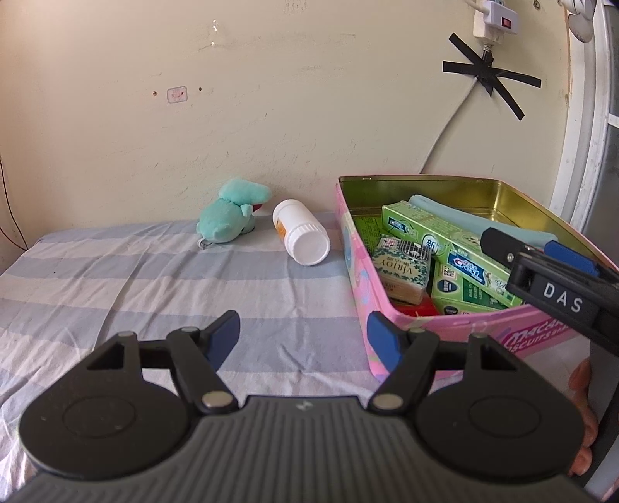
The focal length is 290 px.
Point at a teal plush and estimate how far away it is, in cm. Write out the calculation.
Pixel: (228, 217)
Edges: (215, 242), (249, 181)
Span in pixels = √((249 - 215)² + (242 - 181)²) = 70 px
Actual span ≈ 9.7 cm
Depth = focal length · actual span / span in pixels = 290 · 9.7 / 70 = 40.2 cm
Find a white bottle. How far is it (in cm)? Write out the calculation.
Pixel: (304, 236)
Edges: (284, 245), (316, 219)
Span in pixels = √((316 - 284)² + (245 - 219)²) = 41 px
Actual span ≈ 4.8 cm
Depth = focal length · actual span / span in pixels = 290 · 4.8 / 41 = 34.0 cm
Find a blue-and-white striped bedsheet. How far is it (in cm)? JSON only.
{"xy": [80, 287], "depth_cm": 31.0}
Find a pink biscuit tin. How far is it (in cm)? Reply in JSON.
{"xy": [525, 331], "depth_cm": 16.9}
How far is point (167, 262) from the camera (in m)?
0.36
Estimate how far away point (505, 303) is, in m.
0.21
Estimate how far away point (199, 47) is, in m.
0.33
